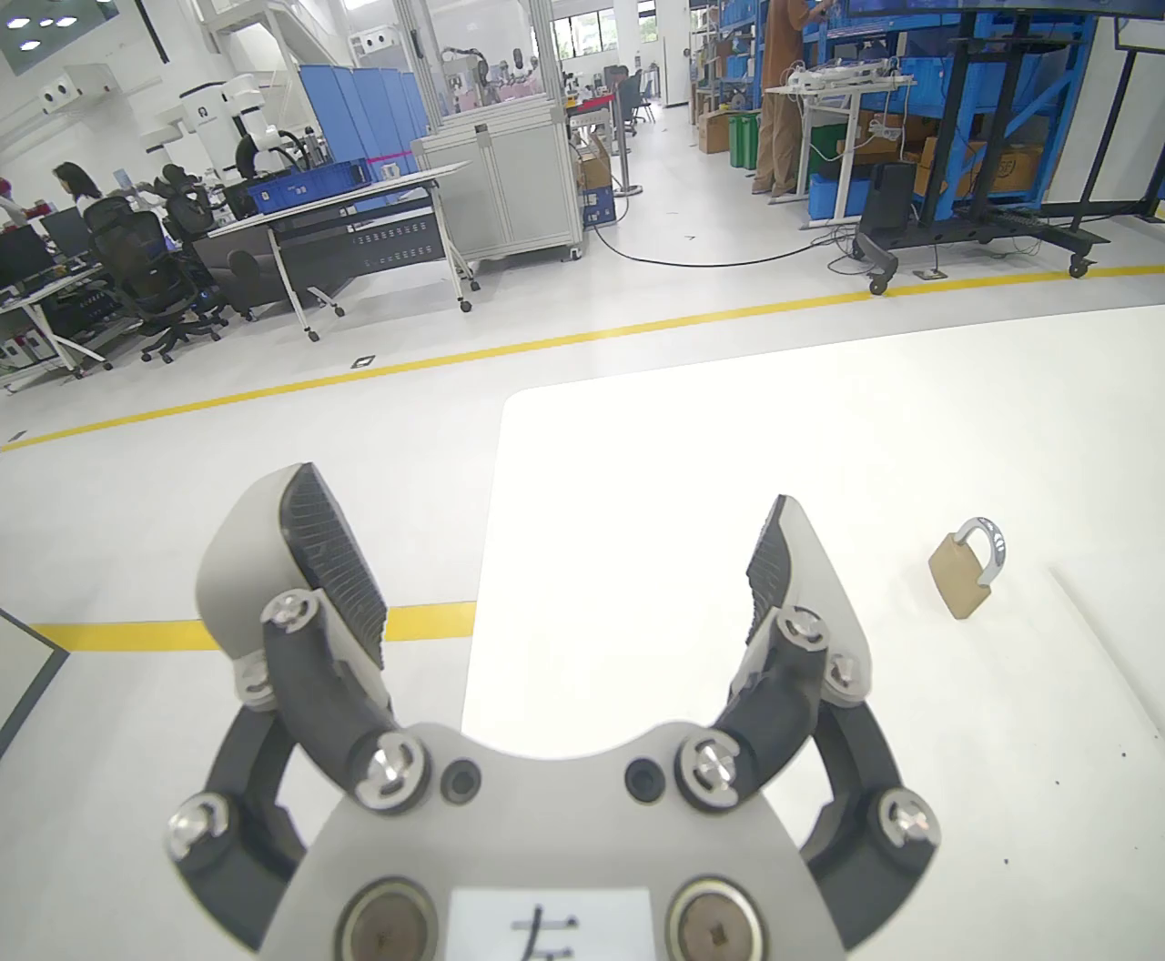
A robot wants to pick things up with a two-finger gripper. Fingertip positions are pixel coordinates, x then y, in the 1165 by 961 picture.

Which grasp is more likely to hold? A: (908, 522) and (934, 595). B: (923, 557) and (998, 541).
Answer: B

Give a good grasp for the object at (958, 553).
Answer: [[939, 517], [1004, 612]]

